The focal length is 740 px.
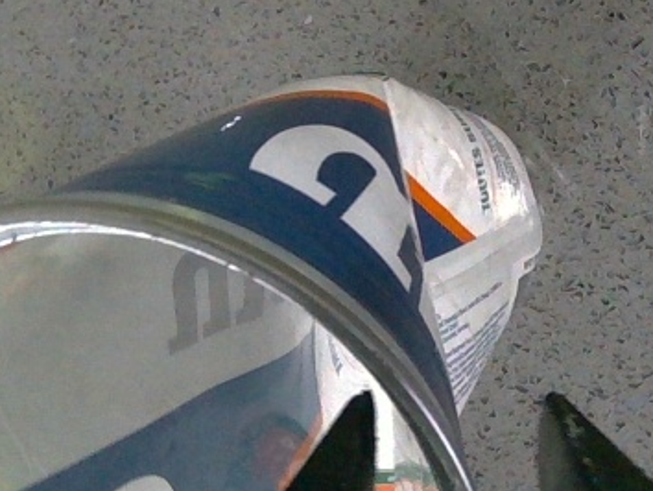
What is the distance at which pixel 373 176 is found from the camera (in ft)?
0.41

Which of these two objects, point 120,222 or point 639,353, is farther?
point 639,353

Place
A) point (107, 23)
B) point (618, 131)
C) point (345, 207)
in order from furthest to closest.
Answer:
point (107, 23), point (618, 131), point (345, 207)

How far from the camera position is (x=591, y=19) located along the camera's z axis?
246 mm

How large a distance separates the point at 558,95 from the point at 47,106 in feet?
0.71

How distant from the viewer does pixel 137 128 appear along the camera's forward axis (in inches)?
12.39

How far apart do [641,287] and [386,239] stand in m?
0.17

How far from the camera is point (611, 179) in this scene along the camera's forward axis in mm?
250

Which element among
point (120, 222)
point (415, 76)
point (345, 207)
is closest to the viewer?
point (120, 222)

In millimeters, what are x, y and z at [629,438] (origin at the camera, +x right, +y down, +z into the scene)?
(111, 70, 259)

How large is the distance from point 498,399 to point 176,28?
194 mm

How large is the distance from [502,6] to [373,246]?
182 millimetres

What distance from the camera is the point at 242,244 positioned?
87 mm

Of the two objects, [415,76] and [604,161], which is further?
[415,76]

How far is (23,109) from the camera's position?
1.097 feet

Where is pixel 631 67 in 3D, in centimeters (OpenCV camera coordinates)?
(10.3, -6.0, 24.3)

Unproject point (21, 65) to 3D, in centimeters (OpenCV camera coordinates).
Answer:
(-13.2, -7.8, 33.1)

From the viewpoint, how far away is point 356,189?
116mm

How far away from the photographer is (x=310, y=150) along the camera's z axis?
0.12 meters

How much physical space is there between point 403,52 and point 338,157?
0.16 metres

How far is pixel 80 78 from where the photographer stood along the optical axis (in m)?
0.32

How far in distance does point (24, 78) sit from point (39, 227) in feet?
0.88

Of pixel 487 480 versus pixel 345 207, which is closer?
pixel 345 207
